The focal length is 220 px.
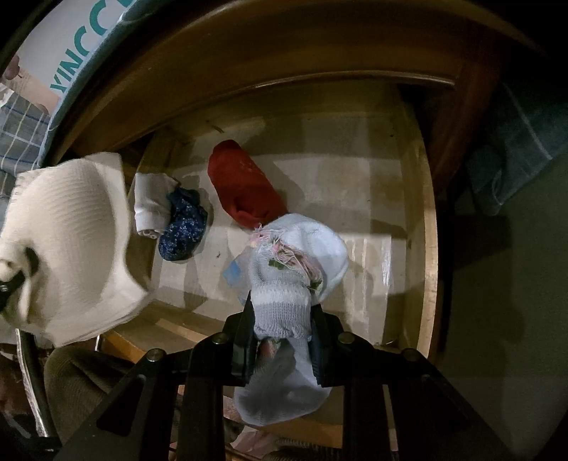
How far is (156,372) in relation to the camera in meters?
0.05

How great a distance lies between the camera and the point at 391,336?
176 millimetres

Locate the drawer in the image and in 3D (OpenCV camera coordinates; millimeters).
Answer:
(426, 248), at (97, 5, 126)

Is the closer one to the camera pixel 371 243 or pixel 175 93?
pixel 175 93

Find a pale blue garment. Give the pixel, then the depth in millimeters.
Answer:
(298, 262), 98 millimeters

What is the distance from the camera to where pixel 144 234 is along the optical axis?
249mm

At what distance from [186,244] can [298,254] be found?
204mm

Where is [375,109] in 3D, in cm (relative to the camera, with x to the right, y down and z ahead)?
(11.7, -16.7, 22.3)

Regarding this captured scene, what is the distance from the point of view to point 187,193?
0.28 metres

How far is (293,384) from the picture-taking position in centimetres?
8.3

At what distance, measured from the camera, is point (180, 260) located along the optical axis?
0.28 metres

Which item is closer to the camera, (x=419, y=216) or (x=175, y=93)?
(x=175, y=93)

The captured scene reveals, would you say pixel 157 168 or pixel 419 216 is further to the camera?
pixel 157 168

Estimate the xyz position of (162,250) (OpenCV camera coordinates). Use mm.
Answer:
(-157, 13, 256)

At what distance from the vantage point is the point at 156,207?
0.814ft

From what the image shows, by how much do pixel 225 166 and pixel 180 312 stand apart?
0.18 metres

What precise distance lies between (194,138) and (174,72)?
25.3 cm

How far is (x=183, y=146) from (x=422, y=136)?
1.178 feet

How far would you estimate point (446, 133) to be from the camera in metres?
0.12
